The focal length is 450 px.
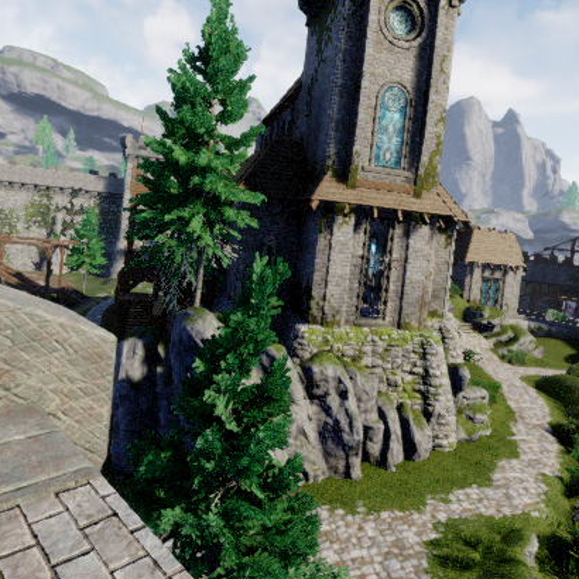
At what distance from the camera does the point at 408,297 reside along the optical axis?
2128 cm

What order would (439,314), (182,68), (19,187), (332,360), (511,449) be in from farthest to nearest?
(19,187)
(439,314)
(511,449)
(332,360)
(182,68)

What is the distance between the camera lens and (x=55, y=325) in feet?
13.1

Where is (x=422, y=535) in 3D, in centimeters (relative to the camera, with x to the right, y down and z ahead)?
(445, 799, 1573)

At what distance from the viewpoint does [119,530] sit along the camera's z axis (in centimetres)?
264

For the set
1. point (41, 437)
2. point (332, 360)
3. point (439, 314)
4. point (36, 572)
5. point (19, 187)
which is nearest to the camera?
point (36, 572)

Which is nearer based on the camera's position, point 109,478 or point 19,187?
point 109,478

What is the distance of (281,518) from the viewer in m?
9.68

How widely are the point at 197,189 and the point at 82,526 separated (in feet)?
53.5

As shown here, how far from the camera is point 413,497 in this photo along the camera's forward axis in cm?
1769

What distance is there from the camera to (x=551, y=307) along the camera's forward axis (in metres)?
65.2

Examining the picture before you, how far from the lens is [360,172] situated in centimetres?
1988

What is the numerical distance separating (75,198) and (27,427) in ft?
259

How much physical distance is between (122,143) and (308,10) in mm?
55348

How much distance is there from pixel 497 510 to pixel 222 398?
47.2 feet

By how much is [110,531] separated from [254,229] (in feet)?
65.9

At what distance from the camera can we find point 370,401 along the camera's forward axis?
64.4 ft

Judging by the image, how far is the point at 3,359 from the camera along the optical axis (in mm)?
3782

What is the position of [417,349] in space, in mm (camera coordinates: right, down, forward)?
(6041, 2699, 21349)

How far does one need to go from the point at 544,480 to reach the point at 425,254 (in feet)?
35.3

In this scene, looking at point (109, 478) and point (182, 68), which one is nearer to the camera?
point (182, 68)

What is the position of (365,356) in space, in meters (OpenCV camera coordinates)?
(3.49, 2.93, 20.87)

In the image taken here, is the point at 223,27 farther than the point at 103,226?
No
